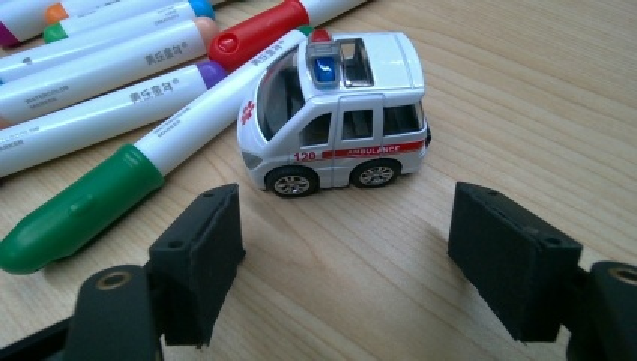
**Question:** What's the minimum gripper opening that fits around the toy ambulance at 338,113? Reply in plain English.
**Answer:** Something like 5.8 cm.

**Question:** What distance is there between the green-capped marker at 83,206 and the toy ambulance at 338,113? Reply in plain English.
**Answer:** approx 8.1 cm

